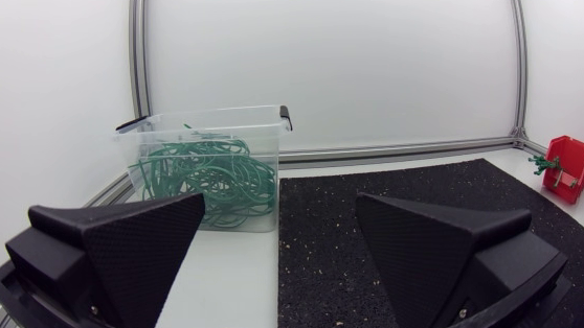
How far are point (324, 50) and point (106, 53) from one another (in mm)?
541

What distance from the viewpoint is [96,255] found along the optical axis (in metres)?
0.040

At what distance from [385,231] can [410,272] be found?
20 millimetres

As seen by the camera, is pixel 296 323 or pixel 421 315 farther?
pixel 296 323

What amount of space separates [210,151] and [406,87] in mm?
558

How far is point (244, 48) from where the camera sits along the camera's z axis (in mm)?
537

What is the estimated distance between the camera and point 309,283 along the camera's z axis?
0.252m

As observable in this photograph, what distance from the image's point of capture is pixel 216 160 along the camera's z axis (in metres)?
0.305

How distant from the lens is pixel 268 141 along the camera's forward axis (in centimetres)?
29.5

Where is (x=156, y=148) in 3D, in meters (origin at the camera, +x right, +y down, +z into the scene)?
(-0.189, -0.017, 0.294)

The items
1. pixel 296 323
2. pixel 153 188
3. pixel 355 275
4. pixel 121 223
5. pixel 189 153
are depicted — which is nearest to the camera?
pixel 121 223

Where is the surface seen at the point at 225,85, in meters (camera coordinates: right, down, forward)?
(-0.171, -0.202, 0.570)

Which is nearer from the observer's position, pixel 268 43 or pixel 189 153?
pixel 189 153

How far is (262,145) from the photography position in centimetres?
29.8

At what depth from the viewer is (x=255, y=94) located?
583 millimetres

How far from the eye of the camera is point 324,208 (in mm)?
407

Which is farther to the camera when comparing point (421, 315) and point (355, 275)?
point (355, 275)

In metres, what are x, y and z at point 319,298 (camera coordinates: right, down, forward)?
(0.032, 0.149, 0.231)

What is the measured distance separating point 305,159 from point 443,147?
42.8 cm

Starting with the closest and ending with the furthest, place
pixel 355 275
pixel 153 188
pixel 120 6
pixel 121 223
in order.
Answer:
pixel 121 223
pixel 355 275
pixel 153 188
pixel 120 6

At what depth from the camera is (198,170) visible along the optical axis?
313 millimetres

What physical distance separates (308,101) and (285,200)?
0.927 feet

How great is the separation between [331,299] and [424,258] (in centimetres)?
20.9
